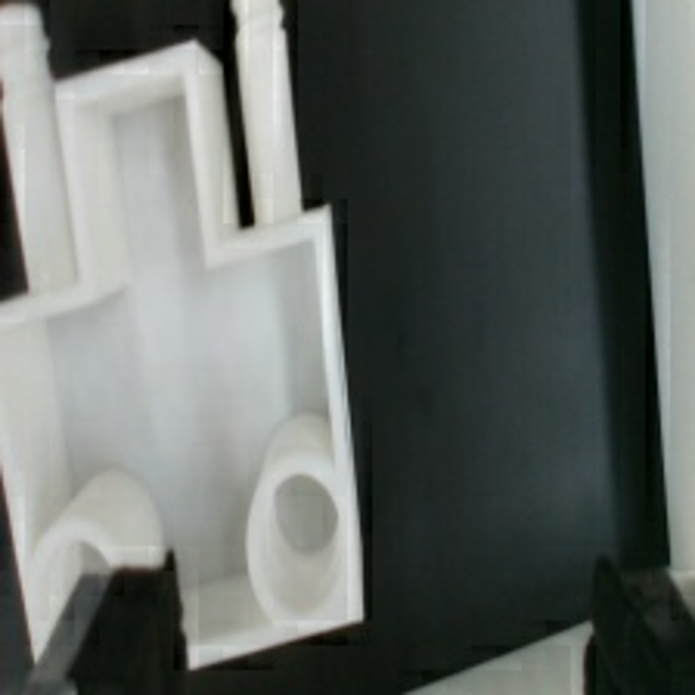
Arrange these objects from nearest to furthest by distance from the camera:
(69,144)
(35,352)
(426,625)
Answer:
(69,144), (35,352), (426,625)

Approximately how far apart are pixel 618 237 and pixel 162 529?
0.168 m

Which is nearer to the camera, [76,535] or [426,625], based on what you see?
[76,535]

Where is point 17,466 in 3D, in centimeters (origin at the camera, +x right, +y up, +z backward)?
(-10.0, -2.1, -14.6)

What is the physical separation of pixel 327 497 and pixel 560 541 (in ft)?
0.279

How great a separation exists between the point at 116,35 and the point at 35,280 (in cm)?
5.0

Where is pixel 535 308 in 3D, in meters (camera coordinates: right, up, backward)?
(0.063, 0.006, -0.169)

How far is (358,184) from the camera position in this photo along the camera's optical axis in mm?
164

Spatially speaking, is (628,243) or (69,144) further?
(628,243)

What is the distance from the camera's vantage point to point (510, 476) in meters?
0.176

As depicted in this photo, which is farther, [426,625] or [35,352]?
[426,625]

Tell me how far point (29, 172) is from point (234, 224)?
6.0cm

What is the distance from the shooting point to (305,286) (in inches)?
6.51

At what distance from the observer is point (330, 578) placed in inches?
6.10

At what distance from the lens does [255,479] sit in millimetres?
173

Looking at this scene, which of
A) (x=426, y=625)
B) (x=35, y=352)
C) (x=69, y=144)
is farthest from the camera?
(x=426, y=625)

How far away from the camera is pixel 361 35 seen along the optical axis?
159mm

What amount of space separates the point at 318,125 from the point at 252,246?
0.129 ft

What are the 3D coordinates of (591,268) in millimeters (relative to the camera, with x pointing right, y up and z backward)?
(82, 14, -168)

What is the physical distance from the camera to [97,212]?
14.5 cm

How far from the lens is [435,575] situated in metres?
0.179

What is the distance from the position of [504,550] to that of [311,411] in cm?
7.6

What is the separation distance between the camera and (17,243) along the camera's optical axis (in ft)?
0.539
